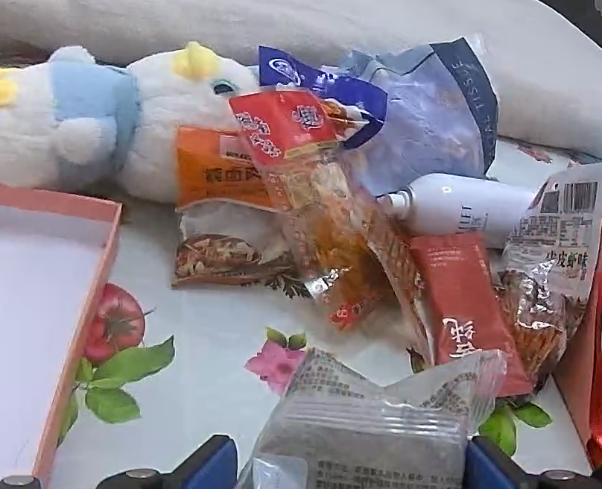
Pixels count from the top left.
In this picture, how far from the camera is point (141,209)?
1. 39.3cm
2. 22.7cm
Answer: 1.
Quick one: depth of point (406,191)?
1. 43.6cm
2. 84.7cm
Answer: 1.
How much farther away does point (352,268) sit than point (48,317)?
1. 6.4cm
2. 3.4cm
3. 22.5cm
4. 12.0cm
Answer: 1.
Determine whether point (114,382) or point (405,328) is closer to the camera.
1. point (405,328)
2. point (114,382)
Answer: 2.
